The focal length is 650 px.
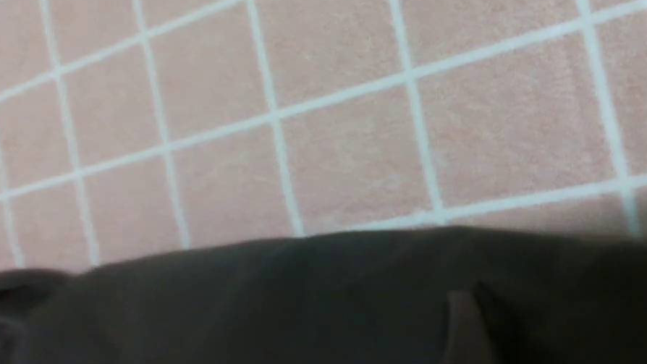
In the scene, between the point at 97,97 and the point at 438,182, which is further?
the point at 97,97

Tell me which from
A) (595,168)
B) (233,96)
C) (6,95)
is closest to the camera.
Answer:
(595,168)

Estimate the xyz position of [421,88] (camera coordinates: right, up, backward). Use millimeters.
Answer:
(25, 24, -165)

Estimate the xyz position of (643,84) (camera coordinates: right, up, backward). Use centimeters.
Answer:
(6.8, 2.1, -13.7)

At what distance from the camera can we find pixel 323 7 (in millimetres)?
180

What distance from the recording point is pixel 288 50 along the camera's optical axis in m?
0.19

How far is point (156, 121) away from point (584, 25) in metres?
0.14

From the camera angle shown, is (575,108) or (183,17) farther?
(183,17)

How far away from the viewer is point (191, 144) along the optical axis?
0.697ft

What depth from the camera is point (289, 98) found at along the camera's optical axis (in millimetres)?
189

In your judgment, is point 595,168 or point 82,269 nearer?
point 595,168

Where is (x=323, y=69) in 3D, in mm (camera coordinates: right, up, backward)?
(0, 31, -182)

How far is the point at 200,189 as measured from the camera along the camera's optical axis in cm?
21.2

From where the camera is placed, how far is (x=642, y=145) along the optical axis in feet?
0.45

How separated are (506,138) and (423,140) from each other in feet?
0.07

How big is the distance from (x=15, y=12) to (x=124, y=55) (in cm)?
6.2

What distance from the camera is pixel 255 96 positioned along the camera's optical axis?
19.6 cm

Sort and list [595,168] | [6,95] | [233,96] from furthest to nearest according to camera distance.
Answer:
1. [6,95]
2. [233,96]
3. [595,168]

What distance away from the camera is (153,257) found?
22.6 centimetres

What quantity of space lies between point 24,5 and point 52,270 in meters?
0.10

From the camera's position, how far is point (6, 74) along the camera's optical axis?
0.865 ft

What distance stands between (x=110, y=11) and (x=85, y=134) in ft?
0.15

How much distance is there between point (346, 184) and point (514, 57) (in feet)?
0.19
